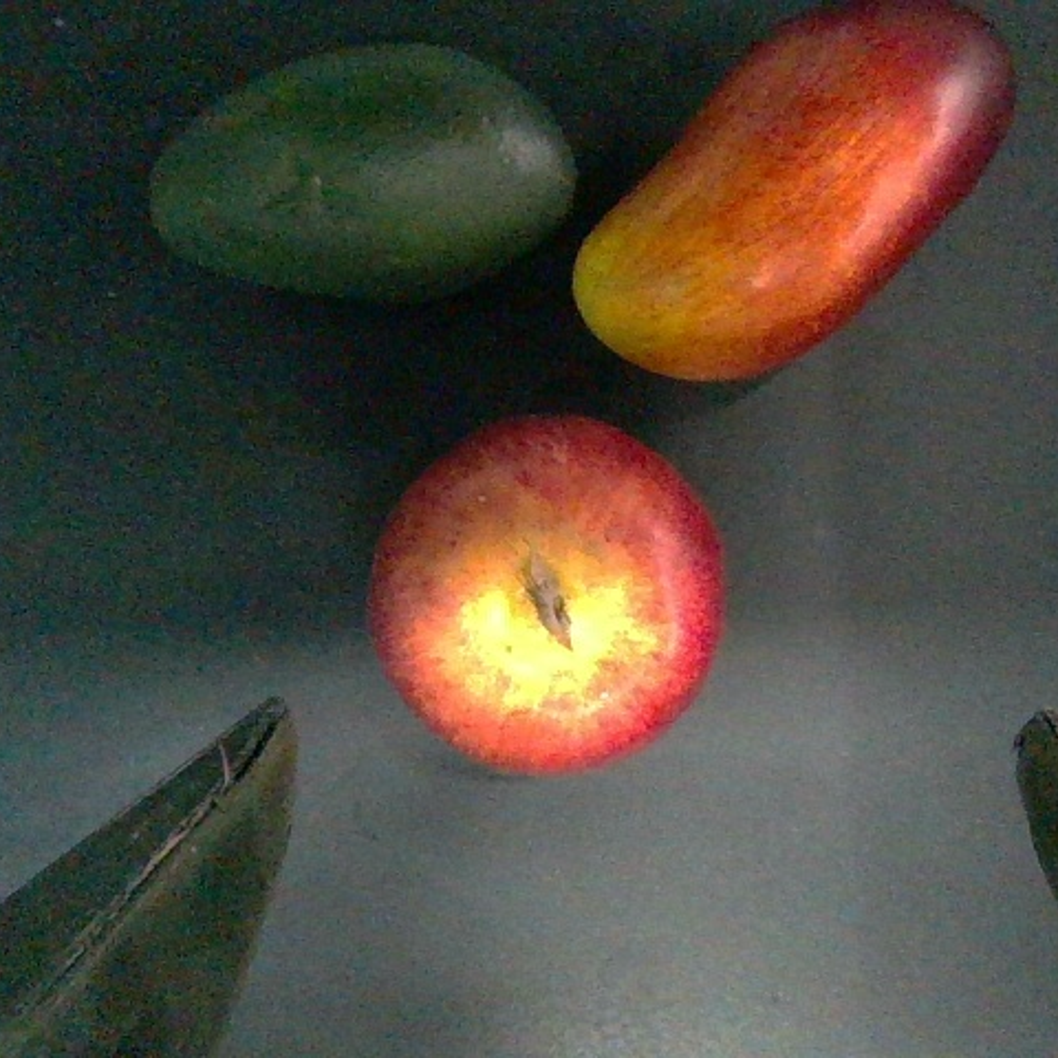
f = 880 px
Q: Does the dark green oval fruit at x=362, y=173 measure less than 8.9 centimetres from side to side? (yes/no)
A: Yes
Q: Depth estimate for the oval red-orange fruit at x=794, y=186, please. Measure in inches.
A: 8 inches
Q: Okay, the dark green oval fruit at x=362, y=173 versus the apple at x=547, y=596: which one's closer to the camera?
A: The apple
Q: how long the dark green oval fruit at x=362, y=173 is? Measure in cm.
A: 10 centimetres
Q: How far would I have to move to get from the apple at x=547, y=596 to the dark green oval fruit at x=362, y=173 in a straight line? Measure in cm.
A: 10 centimetres
